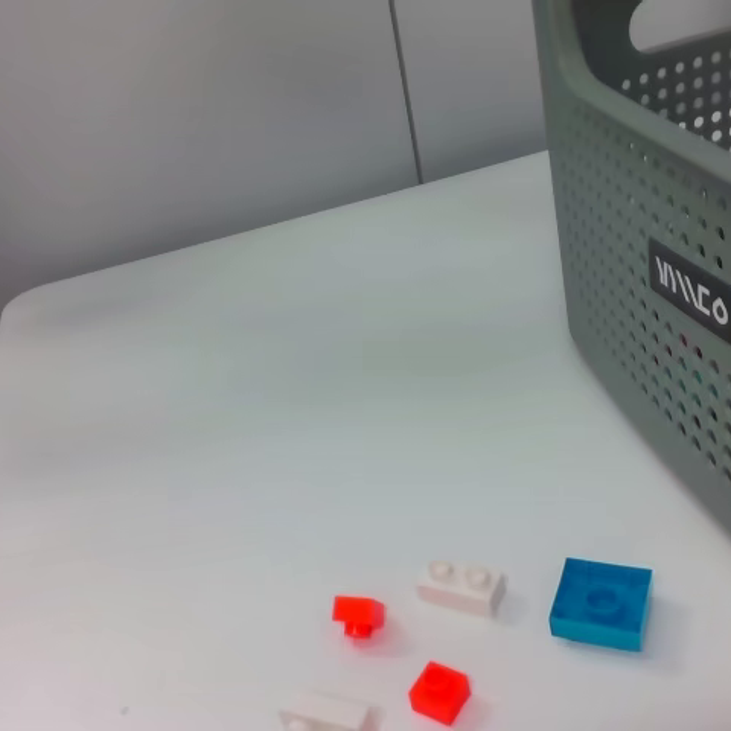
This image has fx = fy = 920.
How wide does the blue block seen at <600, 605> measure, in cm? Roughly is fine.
My estimate is 3 centimetres.

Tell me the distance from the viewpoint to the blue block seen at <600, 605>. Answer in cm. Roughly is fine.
Estimated at 33 centimetres.

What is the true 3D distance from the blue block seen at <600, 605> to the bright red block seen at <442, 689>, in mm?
The distance is about 64 millimetres.

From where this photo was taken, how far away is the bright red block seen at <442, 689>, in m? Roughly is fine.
The depth is 0.32 metres.

